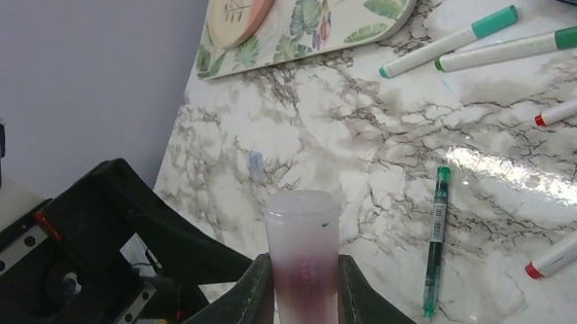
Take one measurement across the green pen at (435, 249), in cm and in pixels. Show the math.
Real span ≈ 11.6 cm
Edges: (428, 317), (445, 166)
Span in the image = sqrt((445 - 428)^2 + (317 - 166)^2) = 152 px
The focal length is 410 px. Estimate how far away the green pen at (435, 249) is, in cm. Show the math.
Depth = focal length * real span / span in the image = 410 * 11.6 / 152 = 31.3 cm
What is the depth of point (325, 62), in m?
0.452
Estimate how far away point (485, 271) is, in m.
0.283
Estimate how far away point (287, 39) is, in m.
0.506
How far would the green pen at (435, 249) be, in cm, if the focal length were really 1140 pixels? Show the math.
Depth = focal length * real span / span in the image = 1140 * 11.6 / 152 = 87.0 cm
